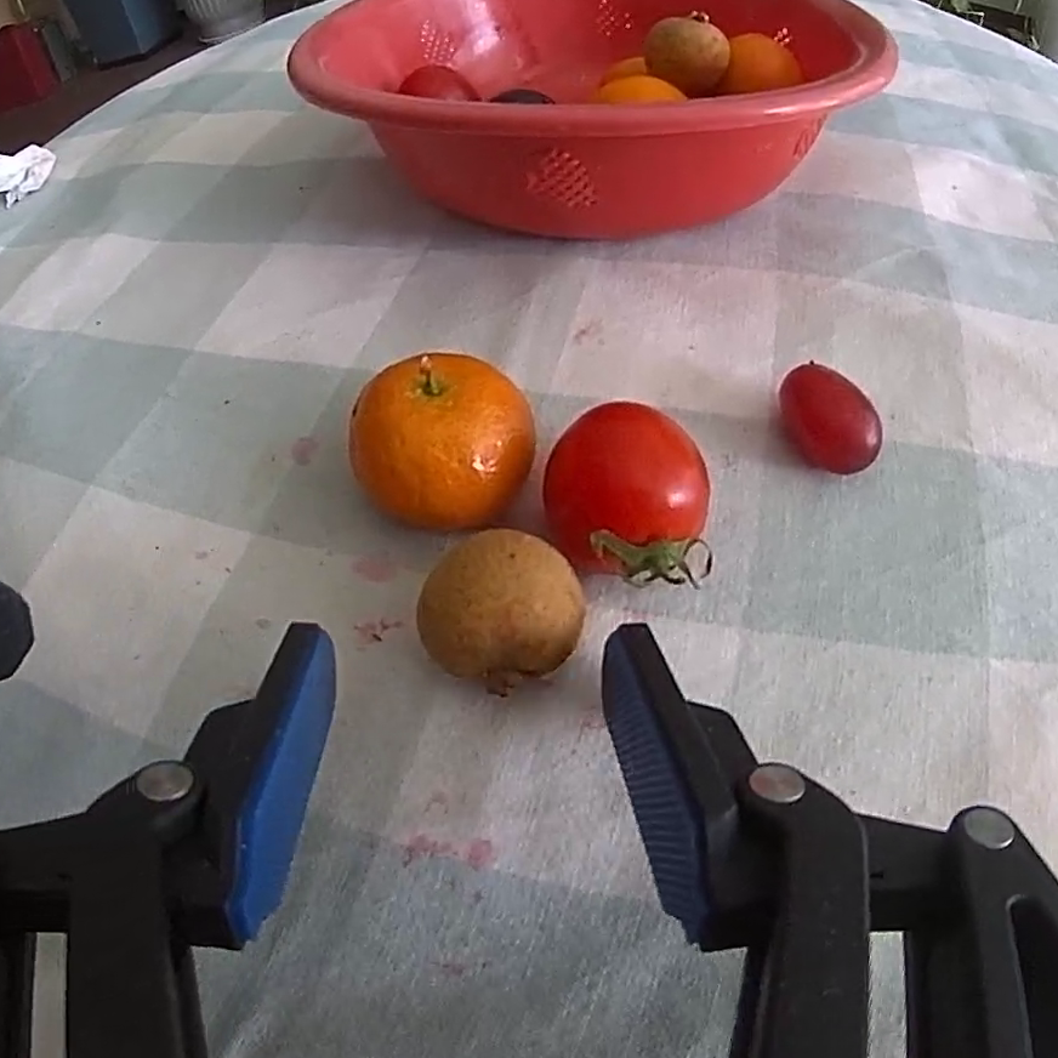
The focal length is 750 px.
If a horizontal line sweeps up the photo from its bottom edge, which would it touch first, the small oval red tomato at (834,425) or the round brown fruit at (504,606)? The round brown fruit.
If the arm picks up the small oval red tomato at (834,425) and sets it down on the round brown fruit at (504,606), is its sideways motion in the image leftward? Yes.
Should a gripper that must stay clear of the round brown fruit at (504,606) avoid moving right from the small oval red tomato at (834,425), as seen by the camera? No.
